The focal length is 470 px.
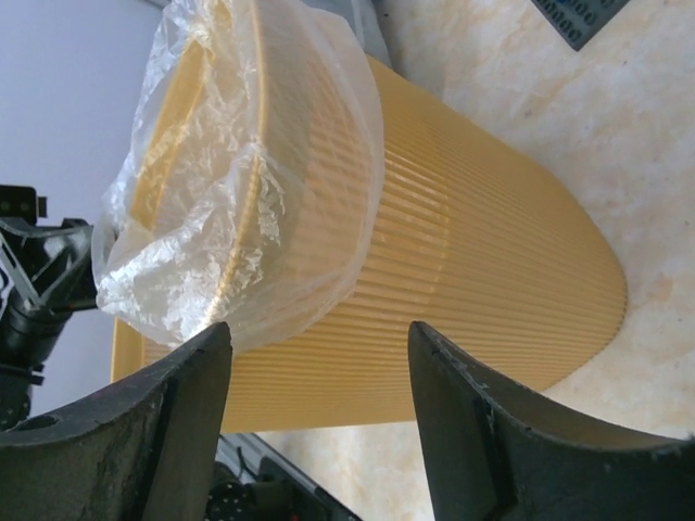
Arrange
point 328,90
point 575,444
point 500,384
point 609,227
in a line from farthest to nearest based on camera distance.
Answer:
point 609,227 → point 328,90 → point 500,384 → point 575,444

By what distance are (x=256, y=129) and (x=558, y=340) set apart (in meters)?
0.244

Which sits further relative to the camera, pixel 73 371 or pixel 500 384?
pixel 73 371

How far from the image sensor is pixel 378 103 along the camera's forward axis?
0.671 ft

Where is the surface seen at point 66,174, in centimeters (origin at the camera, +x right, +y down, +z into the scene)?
(-46.6, -14.3, 75.9)

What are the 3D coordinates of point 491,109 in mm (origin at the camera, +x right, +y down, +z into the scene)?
(148, -156, 489)

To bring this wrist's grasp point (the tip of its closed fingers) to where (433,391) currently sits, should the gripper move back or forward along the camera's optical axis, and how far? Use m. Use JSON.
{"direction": "back", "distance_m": 0.034}

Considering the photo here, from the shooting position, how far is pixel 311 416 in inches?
9.95

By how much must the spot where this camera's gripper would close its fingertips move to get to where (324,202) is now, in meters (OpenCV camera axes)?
(0.000, -0.043, 0.025)

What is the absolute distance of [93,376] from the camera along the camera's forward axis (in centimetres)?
78.1

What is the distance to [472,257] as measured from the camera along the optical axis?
0.782 feet

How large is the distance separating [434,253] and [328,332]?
62 mm

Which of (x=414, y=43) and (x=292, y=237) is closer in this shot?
(x=292, y=237)

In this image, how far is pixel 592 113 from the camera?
1.292ft

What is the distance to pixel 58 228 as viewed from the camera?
17.28 inches

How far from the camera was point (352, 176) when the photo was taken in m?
0.184

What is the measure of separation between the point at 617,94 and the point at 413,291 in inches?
11.19

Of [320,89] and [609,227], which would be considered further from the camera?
[609,227]

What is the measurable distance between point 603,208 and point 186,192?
1.100ft

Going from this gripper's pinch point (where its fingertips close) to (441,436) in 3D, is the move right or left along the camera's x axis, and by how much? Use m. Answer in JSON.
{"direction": "right", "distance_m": 0.030}

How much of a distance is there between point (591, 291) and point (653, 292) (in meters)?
0.054

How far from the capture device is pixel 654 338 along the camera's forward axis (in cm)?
32.2

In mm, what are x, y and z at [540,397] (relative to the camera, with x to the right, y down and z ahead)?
(36, 26, 90)

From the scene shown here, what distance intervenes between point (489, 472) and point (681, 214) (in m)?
0.328

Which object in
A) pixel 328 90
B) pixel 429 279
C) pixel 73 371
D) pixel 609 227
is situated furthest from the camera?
pixel 73 371

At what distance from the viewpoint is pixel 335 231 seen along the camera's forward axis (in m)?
0.178

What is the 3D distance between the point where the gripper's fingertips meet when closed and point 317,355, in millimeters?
69
